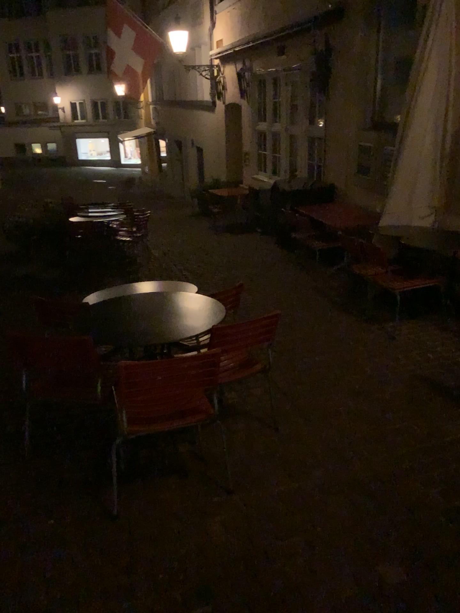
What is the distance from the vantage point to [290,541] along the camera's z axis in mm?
2072

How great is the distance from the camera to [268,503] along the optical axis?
7.59 feet

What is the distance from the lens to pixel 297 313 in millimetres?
4836

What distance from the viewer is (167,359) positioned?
2.08 metres

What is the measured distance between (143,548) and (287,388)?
1609 mm

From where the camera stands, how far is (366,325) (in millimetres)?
4426

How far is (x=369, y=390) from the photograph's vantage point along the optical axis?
10.9 feet

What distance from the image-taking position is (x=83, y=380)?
2.57 meters

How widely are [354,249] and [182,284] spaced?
2006 mm

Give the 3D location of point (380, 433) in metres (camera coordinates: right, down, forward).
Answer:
(0.84, 0.74, 2.82)

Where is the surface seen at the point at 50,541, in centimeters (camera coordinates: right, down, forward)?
(-74, 100, 210)

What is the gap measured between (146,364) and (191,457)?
2.83ft

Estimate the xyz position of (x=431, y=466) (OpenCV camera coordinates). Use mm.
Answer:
(987, 816, 2488)

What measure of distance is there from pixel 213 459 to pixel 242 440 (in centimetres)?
24

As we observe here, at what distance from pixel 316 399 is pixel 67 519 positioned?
5.45ft

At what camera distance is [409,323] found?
438cm

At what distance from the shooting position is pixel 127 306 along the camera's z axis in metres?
2.76

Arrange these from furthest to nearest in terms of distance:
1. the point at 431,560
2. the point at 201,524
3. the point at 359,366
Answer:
the point at 359,366 → the point at 201,524 → the point at 431,560

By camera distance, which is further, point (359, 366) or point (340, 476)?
point (359, 366)

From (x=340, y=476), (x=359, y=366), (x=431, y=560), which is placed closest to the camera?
(x=431, y=560)

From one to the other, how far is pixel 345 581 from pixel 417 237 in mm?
3372

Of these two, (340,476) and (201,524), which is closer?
(201,524)
